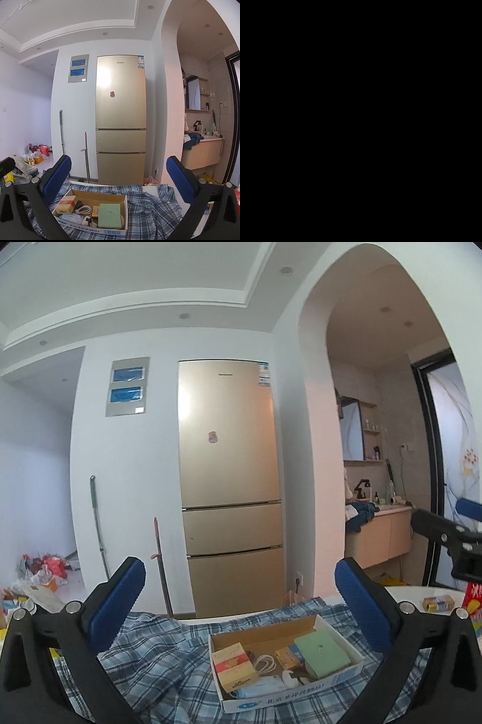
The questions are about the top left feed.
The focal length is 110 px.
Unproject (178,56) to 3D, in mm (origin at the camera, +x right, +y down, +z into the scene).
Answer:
(763, -843, 1180)

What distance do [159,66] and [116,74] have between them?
678 millimetres

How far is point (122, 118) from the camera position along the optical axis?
1.14 m

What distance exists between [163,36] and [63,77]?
1.67 m

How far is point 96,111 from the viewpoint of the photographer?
1.15m

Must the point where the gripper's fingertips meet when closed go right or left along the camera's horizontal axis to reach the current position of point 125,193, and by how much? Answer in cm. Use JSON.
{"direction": "right", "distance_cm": 2.7}

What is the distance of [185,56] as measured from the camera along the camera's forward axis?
161.5 centimetres

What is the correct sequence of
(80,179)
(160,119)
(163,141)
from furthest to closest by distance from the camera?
(80,179), (160,119), (163,141)

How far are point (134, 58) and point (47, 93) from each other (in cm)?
311.3

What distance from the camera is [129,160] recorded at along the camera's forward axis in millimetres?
1137

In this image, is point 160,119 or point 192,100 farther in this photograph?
point 192,100

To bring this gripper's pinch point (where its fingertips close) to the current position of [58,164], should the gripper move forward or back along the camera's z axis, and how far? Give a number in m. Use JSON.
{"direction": "back", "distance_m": 0.043}

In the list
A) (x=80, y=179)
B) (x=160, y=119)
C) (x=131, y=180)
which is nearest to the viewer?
(x=131, y=180)

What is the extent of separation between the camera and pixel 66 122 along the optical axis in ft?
5.47

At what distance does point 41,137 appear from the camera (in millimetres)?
2798

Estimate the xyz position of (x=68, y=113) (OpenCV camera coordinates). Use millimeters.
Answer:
(-819, -111, 1666)

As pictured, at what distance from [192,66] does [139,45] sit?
1.04 meters

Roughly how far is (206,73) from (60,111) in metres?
2.76

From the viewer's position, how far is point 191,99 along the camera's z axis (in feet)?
5.61

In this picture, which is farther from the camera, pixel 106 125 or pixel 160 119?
pixel 160 119

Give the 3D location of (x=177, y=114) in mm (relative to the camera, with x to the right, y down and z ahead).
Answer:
(671, -65, 1201)

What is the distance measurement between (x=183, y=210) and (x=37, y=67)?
3630 millimetres

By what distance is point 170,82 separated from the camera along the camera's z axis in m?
1.20

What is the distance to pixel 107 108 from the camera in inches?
44.97

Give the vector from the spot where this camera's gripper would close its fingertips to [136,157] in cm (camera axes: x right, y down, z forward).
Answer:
(17.3, 34.7, 100.7)

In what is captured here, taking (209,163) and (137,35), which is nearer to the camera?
(209,163)

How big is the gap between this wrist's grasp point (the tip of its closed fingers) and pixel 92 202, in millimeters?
394
